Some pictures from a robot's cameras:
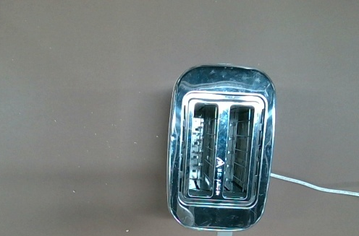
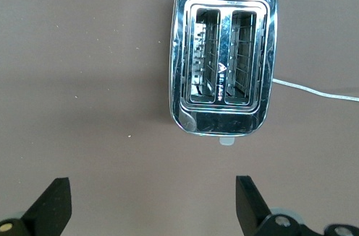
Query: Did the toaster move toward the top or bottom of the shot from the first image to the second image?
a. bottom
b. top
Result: b. top
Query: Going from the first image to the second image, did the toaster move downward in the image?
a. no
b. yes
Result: a. no
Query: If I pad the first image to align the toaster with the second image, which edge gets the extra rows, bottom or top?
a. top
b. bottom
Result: b. bottom
